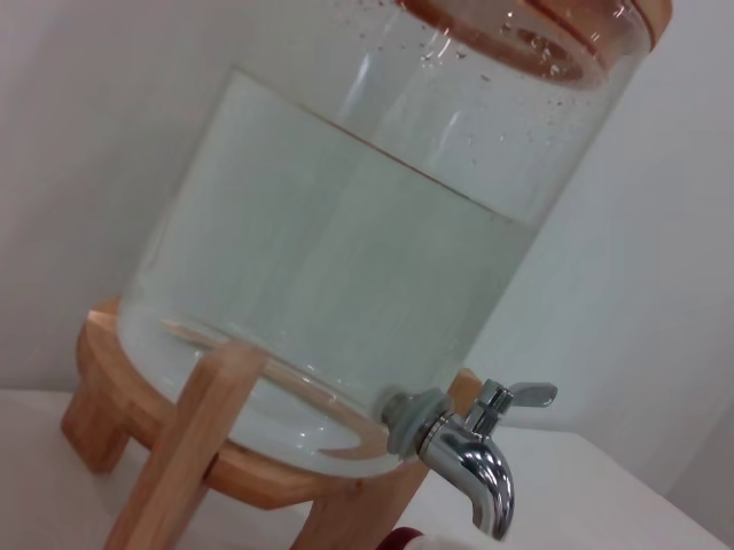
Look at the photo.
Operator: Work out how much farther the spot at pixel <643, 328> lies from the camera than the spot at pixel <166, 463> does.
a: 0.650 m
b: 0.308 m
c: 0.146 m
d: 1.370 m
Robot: a
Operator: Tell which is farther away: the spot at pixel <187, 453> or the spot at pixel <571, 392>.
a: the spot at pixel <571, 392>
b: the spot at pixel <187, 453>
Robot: a
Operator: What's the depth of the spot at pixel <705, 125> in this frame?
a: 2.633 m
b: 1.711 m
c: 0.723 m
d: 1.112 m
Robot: c
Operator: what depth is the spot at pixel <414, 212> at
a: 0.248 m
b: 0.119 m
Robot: a
